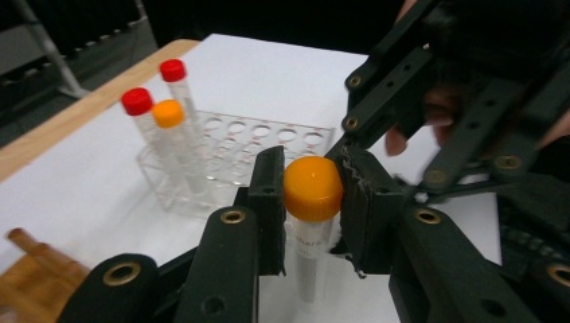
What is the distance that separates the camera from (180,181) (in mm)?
249

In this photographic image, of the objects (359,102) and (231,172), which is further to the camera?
(231,172)

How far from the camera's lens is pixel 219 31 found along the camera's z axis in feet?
4.58

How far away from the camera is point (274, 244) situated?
0.08 metres

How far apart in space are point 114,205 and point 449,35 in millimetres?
318

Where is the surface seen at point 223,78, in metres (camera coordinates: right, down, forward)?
(-0.099, -0.134, 0.470)

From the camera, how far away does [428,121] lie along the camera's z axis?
6.62 inches

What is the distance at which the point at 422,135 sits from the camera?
0.35m

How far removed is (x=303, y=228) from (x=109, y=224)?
0.26 metres

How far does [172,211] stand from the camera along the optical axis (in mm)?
290

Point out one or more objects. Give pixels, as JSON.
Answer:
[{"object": "clear plastic rack", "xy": [262, 144]}]

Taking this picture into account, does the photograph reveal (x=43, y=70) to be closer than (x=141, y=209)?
No

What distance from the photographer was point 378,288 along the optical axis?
9.03 inches

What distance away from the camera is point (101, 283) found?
53 millimetres

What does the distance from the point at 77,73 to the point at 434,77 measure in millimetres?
2272

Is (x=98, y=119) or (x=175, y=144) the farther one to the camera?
(x=98, y=119)

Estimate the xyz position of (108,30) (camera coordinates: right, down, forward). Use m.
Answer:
(-1.330, -0.990, 2.178)
